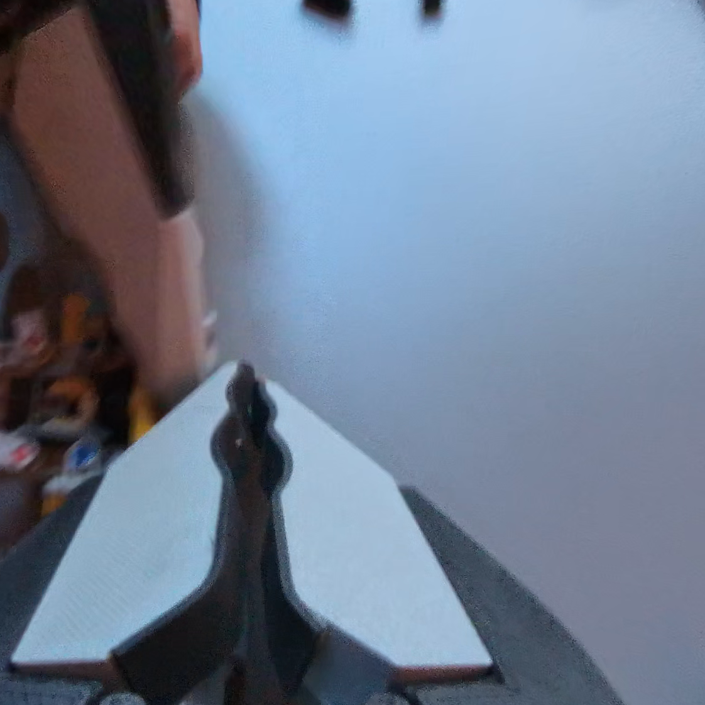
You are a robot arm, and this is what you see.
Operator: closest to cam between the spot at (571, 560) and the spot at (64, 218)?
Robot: spot at (64, 218)
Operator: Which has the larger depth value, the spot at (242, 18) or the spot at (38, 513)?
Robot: spot at (242, 18)
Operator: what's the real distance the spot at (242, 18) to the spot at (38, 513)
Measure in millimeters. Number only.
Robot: 202
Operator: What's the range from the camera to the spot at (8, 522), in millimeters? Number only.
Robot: 138
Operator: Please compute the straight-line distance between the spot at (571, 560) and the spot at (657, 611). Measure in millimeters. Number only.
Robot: 20
